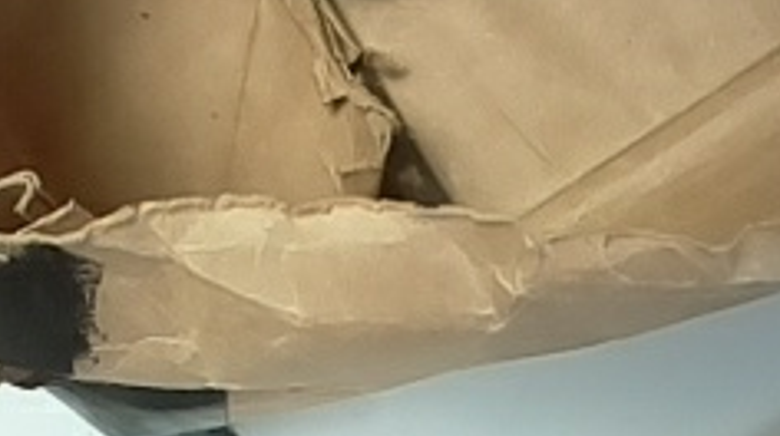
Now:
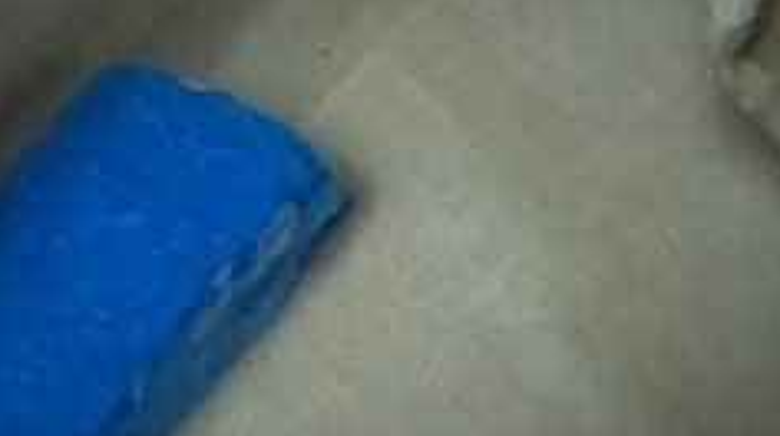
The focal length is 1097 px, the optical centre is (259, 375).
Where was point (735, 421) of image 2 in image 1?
out of view
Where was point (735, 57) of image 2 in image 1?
out of view
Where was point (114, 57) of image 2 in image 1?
out of view
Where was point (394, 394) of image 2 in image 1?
out of view
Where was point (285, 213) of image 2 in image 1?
out of view
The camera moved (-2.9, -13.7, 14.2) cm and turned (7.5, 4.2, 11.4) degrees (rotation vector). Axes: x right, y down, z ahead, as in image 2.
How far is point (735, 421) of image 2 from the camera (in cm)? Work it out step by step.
In image 1: out of view, so can't triangulate
Depth by eye ≈ 11.4 cm
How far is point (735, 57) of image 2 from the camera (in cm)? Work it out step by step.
In image 1: out of view, so can't triangulate
Depth by eye ≈ 9.9 cm
